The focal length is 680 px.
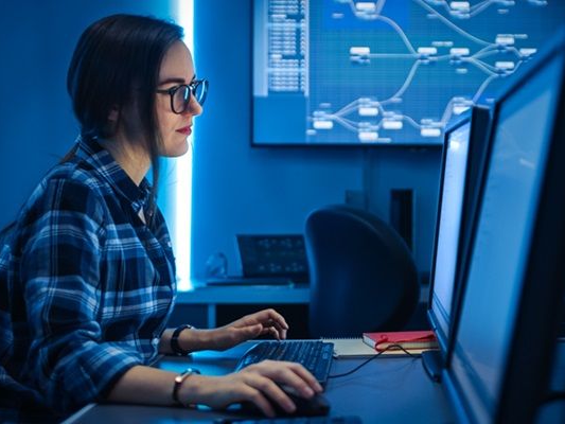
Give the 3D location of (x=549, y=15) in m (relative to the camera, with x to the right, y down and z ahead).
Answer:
(1.25, -0.92, 3.19)

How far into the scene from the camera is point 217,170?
3232 mm

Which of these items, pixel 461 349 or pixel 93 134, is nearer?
pixel 461 349

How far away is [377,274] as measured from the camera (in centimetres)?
205

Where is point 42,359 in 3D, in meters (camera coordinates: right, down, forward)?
(-0.33, 0.21, 0.95)

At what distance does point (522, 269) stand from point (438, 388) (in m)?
0.61

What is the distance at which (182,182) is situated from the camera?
322 centimetres

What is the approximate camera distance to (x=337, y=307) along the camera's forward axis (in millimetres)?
2176

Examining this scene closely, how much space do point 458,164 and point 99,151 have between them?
2.07 feet

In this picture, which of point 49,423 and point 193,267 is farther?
point 193,267

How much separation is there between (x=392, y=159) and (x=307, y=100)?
19.6 inches

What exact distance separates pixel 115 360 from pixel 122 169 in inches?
15.7

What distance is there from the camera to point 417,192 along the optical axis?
128 inches

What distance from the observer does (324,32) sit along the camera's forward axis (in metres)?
3.17

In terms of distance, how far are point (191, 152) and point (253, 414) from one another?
240 centimetres

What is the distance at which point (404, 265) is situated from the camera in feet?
6.59

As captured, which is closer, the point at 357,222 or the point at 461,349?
the point at 461,349

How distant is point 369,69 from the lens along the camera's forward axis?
3.17 metres

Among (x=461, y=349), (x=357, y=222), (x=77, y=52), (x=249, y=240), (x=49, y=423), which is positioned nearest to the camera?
(x=461, y=349)

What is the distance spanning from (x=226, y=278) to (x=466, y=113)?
6.74 ft

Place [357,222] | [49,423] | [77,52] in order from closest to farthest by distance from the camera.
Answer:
1. [49,423]
2. [77,52]
3. [357,222]

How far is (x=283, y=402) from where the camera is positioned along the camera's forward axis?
0.85 meters

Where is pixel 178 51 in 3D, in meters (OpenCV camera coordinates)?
(-0.20, -0.31, 1.31)
